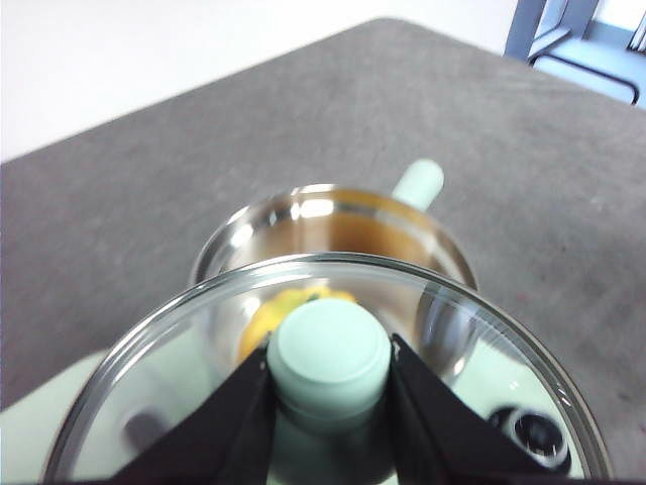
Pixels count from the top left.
Input: Guess how far the spot at column 170, row 188 is from the lens. No need to be exact. Say it as you would aloud.
Output: fifty-two centimetres
Input: How much distance separates the camera from the spot at column 491, row 135? No need to be exact. Say it as you would aloud.
Output: sixty-three centimetres
Input: Of the spot at column 30, row 141 and the spot at column 566, row 130, is the latter farther from the camera? Return a boolean.
Output: true
Input: Q: distance between the spot at column 385, row 377 and the spot at column 616, row 372? No need to be exact. Say it as you would aloud.
Output: thirty-seven centimetres
Input: What's the camera's distance to the spot at column 616, row 372? No need to be exact. Say it as you would aloud.
Output: thirty-eight centimetres
Input: What is the distance between the camera and the spot at column 385, row 377? No need to be exact. Say it as you would aloud.
Output: ten centimetres
Input: How far does the spot at column 309, row 337 lie from the point of view of this shot? No need to be exact. Say it as you would aloud.
Output: ten centimetres
